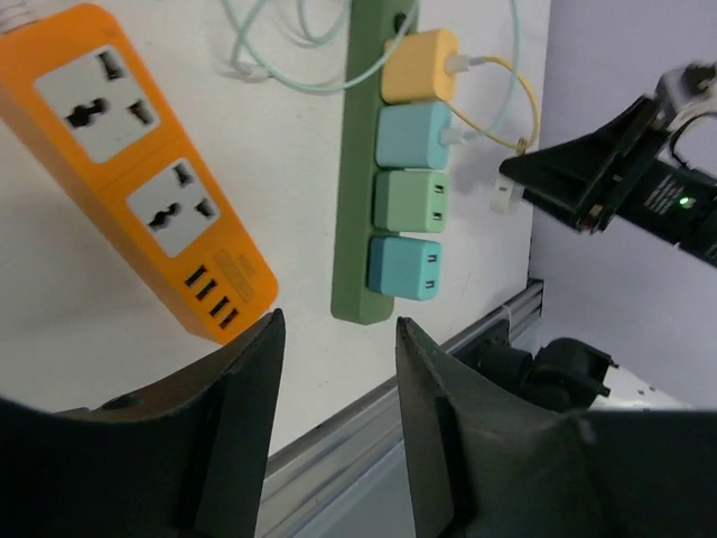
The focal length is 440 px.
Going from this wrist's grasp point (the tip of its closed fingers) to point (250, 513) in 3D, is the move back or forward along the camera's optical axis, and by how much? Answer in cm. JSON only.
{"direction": "back", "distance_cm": 4.1}

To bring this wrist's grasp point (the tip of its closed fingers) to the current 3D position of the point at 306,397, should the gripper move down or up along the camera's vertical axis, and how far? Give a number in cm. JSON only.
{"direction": "down", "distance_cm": 7.8}

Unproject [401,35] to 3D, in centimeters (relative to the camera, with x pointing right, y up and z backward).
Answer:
(2.9, 15.4, -28.4)

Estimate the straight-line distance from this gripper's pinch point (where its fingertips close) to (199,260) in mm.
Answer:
95

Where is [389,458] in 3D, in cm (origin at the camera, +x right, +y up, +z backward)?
(3.2, -18.8, -43.9)

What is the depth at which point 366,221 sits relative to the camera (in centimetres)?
31.3

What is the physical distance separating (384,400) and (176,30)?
338 millimetres

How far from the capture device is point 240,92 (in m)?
0.248

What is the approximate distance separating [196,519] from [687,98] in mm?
433

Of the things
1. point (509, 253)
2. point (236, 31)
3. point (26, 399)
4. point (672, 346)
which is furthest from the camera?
point (672, 346)

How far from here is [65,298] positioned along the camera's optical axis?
194 mm

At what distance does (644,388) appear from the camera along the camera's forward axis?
461mm

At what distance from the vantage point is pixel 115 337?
21.5cm

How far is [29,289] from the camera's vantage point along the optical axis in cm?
18.3

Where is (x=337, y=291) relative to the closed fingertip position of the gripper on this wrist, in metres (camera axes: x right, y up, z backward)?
(-0.009, 0.002, -0.185)

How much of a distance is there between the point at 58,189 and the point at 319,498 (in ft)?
0.980

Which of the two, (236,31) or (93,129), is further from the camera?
(236,31)

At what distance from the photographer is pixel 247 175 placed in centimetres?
26.1

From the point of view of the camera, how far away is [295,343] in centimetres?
31.4

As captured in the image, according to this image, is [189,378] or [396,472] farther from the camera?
[396,472]

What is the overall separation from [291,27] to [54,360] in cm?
22.7

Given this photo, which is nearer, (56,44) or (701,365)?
(56,44)

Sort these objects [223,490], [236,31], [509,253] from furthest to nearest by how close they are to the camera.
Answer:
[509,253], [236,31], [223,490]

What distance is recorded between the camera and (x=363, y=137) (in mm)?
309

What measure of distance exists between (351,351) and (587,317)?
563mm

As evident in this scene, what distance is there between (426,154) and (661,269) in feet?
1.924

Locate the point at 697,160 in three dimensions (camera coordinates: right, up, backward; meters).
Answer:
(0.485, 0.158, -0.618)
